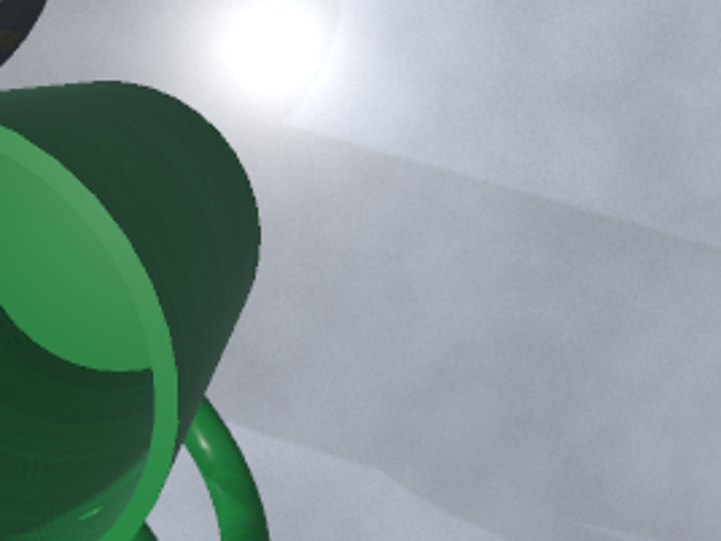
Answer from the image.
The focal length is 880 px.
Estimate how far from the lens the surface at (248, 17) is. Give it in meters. It's roughly 0.187 meters from the lens.
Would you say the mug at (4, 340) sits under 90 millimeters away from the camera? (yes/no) No
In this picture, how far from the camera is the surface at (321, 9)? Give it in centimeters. 18.6 centimeters or so.
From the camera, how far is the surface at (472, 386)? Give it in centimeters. The camera is 20.7 centimeters from the surface at (472, 386).
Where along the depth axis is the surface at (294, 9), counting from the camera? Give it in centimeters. Its depth is about 18.6 centimeters.
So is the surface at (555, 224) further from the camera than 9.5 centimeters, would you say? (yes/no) Yes
